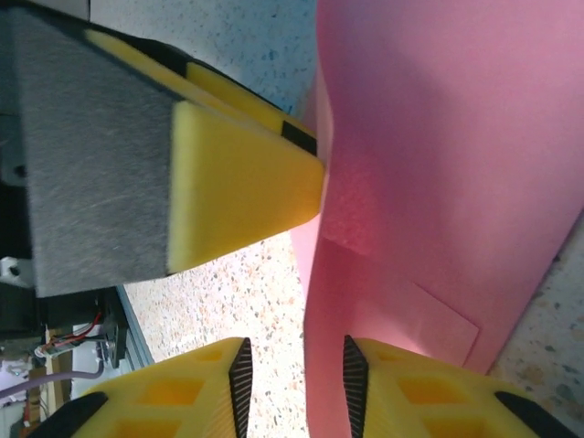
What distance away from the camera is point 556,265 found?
0.07 m

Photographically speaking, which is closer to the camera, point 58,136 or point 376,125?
point 58,136

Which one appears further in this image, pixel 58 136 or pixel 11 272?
pixel 11 272

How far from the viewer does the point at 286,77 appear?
5.78 inches

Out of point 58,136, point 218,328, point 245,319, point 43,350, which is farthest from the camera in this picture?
point 43,350

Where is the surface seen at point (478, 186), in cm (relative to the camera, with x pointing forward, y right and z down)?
(8.6, 4.5, -0.8)

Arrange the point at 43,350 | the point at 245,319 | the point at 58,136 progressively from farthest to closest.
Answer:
the point at 43,350
the point at 245,319
the point at 58,136

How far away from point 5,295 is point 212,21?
1.165 ft

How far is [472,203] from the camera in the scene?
0.09 metres

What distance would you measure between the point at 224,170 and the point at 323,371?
0.09 m

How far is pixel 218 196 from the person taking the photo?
0.07 m

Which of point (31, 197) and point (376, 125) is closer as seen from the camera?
point (31, 197)

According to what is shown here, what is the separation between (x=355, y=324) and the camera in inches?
4.70

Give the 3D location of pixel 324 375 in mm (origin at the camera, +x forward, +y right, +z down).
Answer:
(132, 12, 58)

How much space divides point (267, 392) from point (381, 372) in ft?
0.36

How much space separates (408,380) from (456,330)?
0.03m

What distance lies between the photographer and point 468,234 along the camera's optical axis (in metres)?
0.09

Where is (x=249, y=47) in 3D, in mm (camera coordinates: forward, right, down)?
(169, -20, -81)

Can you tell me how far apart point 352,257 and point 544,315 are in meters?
0.06

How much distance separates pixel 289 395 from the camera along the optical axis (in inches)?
5.92

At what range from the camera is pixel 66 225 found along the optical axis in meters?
0.07

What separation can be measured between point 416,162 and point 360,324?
5.5 cm

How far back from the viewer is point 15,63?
0.236 feet
